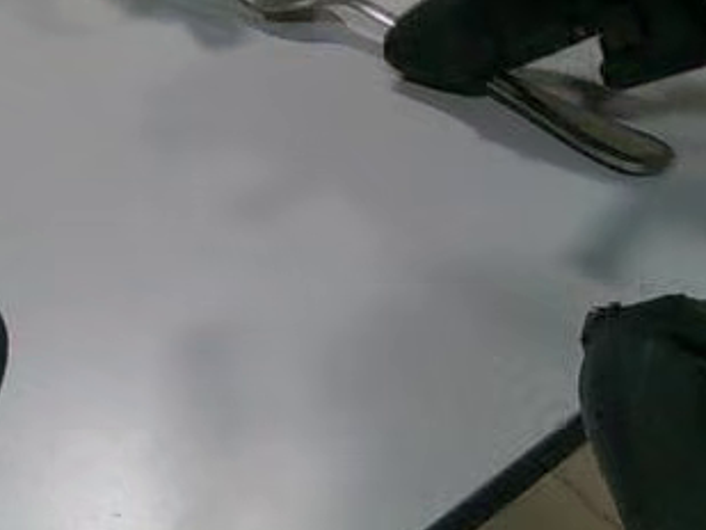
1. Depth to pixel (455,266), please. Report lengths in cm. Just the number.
25.0
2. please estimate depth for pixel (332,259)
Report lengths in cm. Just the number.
25.4
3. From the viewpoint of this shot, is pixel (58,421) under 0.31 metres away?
yep
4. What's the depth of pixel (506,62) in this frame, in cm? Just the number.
27.5
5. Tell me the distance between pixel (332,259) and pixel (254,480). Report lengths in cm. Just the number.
6.9
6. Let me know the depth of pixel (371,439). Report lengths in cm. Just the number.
21.6
